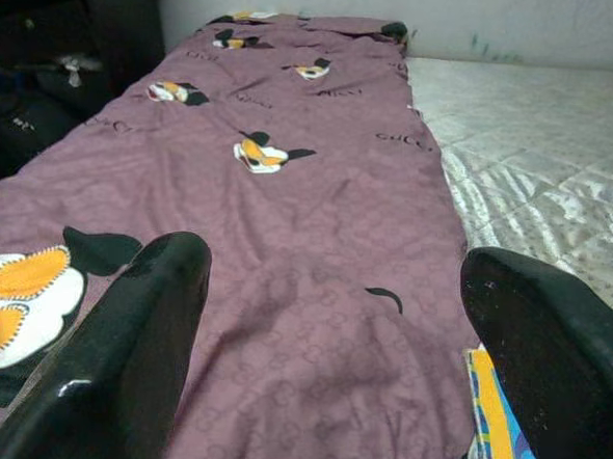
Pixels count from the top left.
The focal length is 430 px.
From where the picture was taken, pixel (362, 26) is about 46.5 inches away.
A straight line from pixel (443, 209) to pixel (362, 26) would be 33.9 inches long.
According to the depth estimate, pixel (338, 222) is 19.5 inches from the camera.
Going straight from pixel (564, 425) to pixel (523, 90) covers 45.4 inches.
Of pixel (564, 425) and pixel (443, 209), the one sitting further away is pixel (443, 209).
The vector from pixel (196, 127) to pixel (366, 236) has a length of 15.5 inches.
